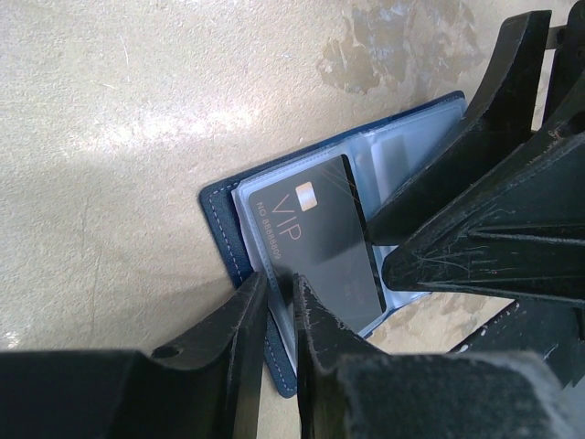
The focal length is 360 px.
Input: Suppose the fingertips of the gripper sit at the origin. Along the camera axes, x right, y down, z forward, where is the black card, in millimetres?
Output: (12, -28, 8)
